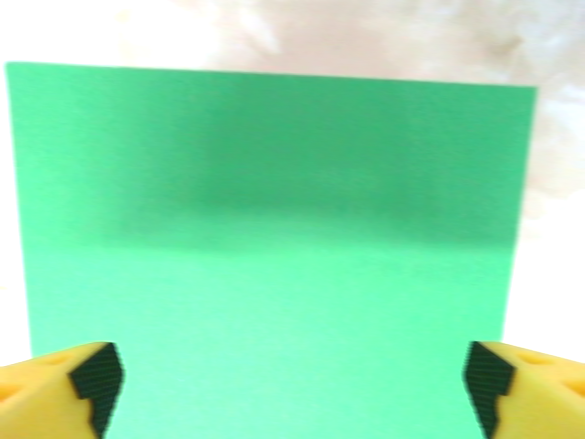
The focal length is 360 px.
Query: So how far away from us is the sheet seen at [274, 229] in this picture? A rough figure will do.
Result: 14 centimetres
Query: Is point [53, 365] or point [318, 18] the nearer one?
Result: point [53, 365]
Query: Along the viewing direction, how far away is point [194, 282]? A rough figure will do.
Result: 14 centimetres
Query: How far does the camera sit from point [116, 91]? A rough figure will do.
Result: 13 centimetres
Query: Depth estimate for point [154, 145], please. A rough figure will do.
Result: 13 centimetres
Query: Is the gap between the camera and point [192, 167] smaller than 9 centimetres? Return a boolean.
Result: false
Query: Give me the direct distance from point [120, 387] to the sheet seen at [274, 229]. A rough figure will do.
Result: 7 centimetres
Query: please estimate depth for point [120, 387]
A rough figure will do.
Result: 9 centimetres
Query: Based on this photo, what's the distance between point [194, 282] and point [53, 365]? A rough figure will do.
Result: 6 centimetres
